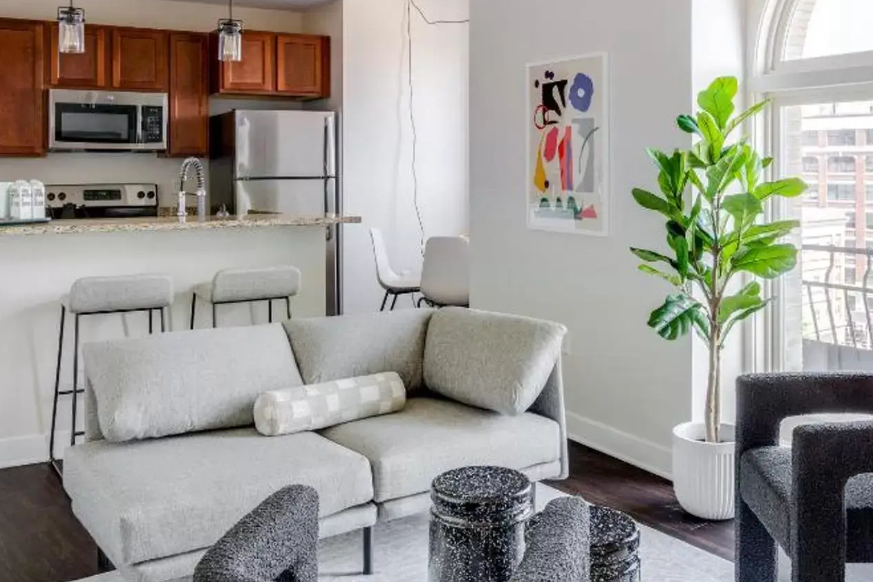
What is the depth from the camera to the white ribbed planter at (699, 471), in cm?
345.1
